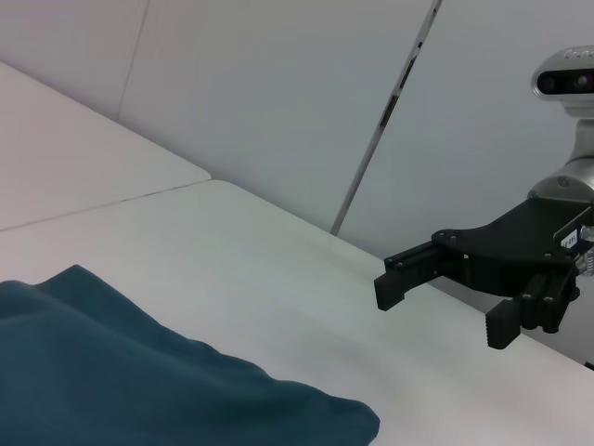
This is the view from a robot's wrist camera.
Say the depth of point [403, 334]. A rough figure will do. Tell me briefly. About 59 centimeters from the camera.
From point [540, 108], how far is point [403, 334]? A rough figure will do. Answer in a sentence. The distance is about 33 centimeters.
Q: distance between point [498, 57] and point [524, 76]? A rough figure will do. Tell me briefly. Around 4 centimeters.
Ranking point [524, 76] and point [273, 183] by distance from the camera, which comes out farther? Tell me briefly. Probably point [273, 183].
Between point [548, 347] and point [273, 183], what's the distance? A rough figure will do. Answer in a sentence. It comes to 42 centimeters.
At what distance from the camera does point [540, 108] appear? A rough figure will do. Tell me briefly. Depth: 68 centimeters.
